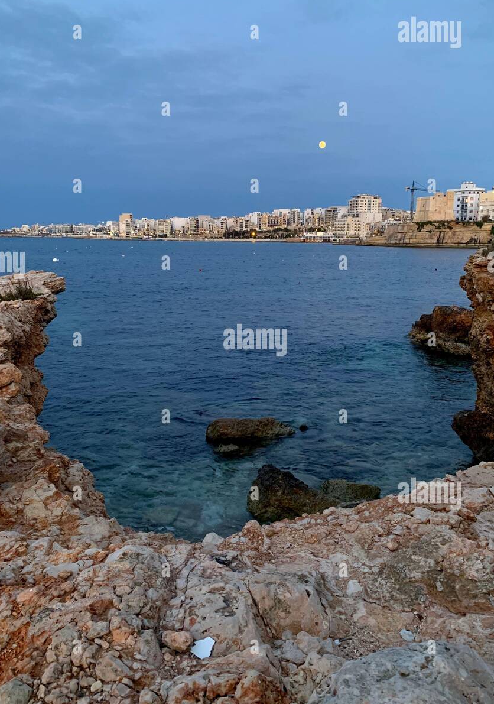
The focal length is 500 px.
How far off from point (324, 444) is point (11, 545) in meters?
17.6

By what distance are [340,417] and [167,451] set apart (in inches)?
364

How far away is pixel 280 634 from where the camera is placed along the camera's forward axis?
565 centimetres

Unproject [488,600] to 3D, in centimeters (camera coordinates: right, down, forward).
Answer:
(313, 322, 638)

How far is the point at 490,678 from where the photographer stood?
433cm

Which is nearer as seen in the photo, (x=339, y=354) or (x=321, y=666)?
(x=321, y=666)

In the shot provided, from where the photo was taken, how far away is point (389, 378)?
33.8m

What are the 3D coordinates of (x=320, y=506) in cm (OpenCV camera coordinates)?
(243, 509, 1642)

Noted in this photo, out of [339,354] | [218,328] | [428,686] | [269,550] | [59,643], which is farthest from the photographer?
[218,328]

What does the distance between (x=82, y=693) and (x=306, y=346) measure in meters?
39.0

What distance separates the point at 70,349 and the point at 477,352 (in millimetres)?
30225

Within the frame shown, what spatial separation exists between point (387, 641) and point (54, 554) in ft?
14.0

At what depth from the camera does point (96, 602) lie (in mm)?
5388

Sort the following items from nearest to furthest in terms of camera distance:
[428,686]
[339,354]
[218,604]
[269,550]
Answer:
[428,686] → [218,604] → [269,550] → [339,354]

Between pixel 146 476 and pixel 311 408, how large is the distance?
10.9 metres

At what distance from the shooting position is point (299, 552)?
773 cm

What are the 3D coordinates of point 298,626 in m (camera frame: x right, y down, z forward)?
(0.60, 3.17, 5.72)

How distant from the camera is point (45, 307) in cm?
1733

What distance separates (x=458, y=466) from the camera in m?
20.1

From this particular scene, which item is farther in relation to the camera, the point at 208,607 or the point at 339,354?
the point at 339,354

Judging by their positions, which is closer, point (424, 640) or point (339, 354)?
point (424, 640)

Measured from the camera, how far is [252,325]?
170 ft

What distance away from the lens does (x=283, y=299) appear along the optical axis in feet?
237
